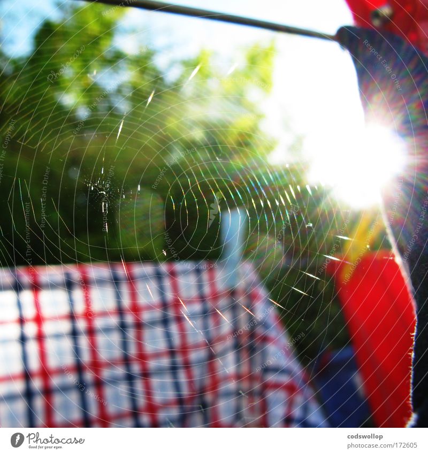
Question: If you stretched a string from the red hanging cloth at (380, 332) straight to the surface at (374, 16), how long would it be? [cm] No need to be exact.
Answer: A string stretched from the red hanging cloth at (380, 332) to the surface at (374, 16) would measure 79 cm.

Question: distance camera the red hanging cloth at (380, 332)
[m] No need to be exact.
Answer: Looking through the camera, the red hanging cloth at (380, 332) is about 1.63 m away.

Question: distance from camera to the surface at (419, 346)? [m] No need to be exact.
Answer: In camera coordinates, the surface at (419, 346) has a depth of 1.44 m.

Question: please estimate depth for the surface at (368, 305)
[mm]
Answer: Measured from the camera, the surface at (368, 305) is 1651 mm away.

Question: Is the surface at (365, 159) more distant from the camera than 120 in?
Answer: No

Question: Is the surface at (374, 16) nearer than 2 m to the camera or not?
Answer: Yes

